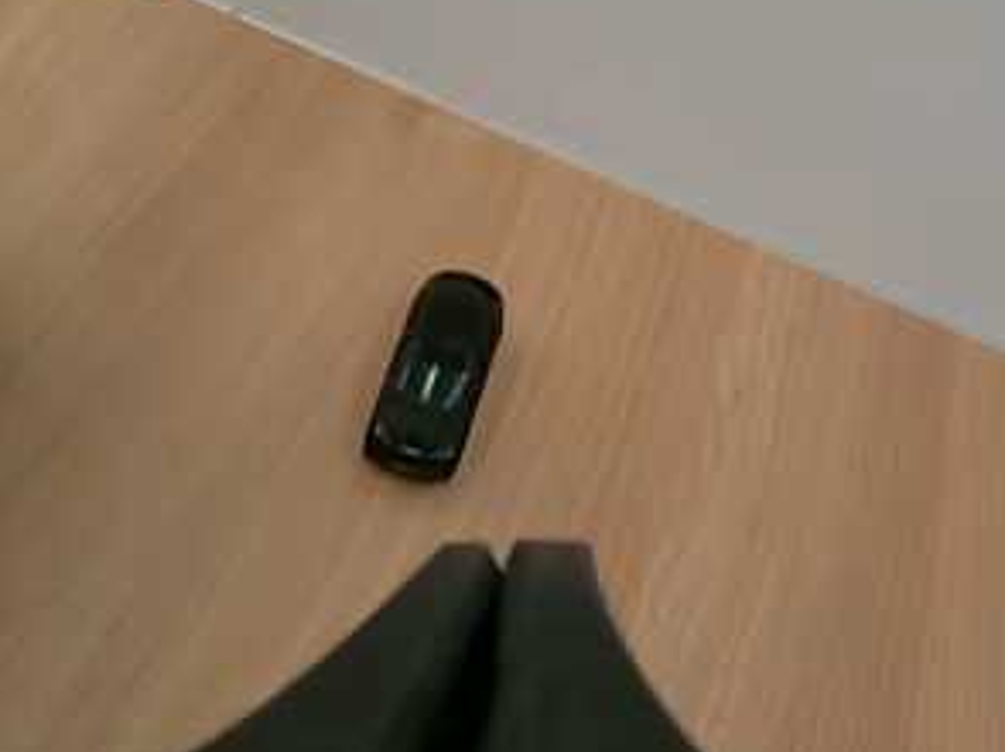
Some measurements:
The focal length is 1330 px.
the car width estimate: 2.7 centimeters.
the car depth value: 37.5 centimeters.
